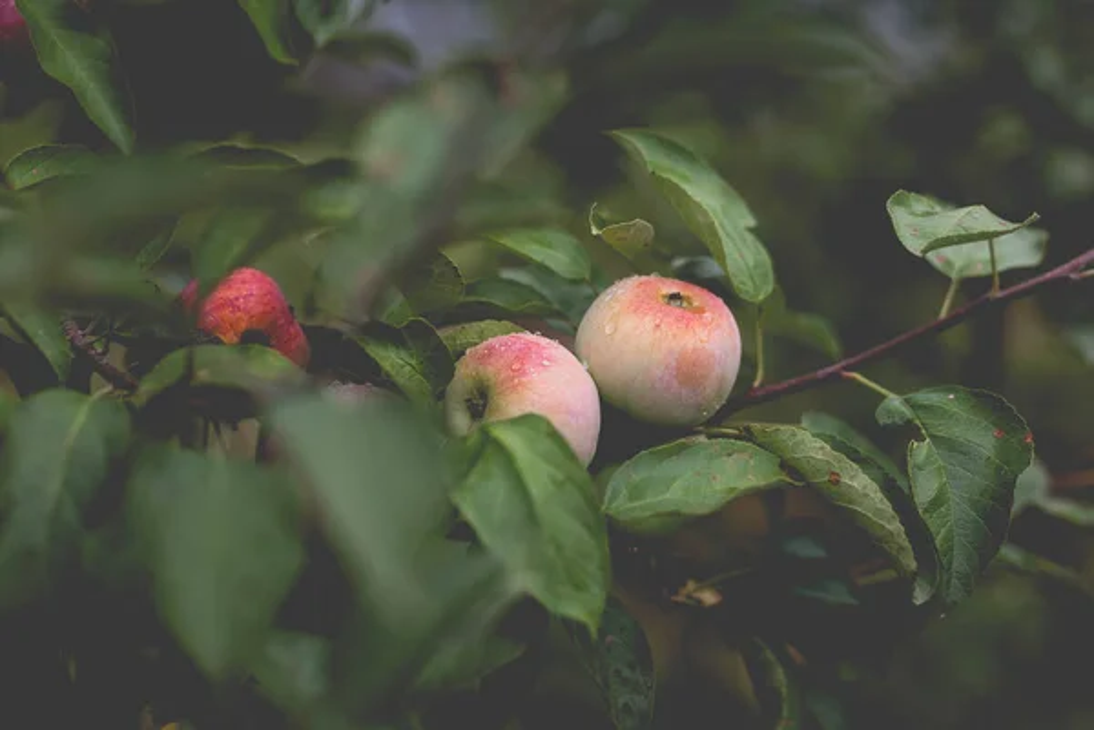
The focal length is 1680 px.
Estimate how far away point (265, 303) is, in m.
0.630
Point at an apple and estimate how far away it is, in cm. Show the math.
Pixel: (660, 349)
Endpoints: (586, 312), (732, 384)
Apparent span = sqrt((732 - 586)**2 + (384 - 312)**2) = 163 px
Actual span ~ 6.3 cm
Depth = focal length * actual span / apparent span = 1680 * 6.3 / 163 = 64.9 cm
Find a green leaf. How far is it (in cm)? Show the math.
Pixel: (389, 533)
Endpoints: (327, 398), (429, 654)
Apparent span = sqrt((429 - 327)**2 + (654 - 398)**2) = 276 px
Actual span ~ 7.2 cm
Depth = focal length * actual span / apparent span = 1680 * 7.2 / 276 = 43.8 cm
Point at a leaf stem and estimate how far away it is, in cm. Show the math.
Pixel: (759, 347)
Endpoints: (759, 385), (761, 305)
Apparent span = sqrt((761 - 759)**2 + (385 - 305)**2) = 80 px
Actual span ~ 3.3 cm
Depth = focal length * actual span / apparent span = 1680 * 3.3 / 80 = 69.3 cm
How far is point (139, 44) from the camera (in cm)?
74.3
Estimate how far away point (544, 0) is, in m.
0.632
